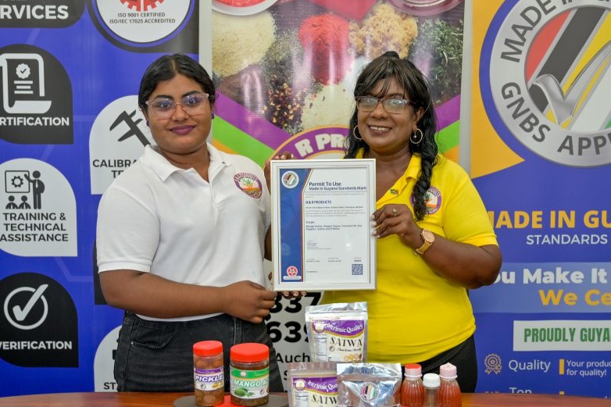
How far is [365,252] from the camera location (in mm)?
1960

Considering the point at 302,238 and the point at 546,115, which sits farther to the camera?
the point at 546,115

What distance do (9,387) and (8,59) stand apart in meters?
1.70

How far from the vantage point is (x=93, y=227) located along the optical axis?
3167mm

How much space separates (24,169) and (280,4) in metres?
1.56

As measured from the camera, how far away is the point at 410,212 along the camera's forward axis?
1.99m

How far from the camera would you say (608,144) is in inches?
121

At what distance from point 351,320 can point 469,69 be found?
2049 mm

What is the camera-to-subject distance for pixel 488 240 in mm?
2064

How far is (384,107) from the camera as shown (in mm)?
2106

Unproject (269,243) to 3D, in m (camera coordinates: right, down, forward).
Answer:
(-0.14, 0.15, 2.28)

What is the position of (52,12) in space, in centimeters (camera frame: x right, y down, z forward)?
(-127, -96, 308)

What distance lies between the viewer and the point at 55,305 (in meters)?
3.18

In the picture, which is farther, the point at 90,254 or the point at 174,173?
the point at 90,254

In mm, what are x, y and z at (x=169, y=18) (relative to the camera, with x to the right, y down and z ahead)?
(-680, -928, 3074)

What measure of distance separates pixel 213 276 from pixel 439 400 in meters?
0.85

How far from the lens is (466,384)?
208cm

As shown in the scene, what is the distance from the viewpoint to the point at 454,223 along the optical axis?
2.07 meters

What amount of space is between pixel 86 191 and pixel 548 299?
2.46 m

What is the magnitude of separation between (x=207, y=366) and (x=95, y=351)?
2.00m

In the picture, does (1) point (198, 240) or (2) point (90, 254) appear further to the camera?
(2) point (90, 254)
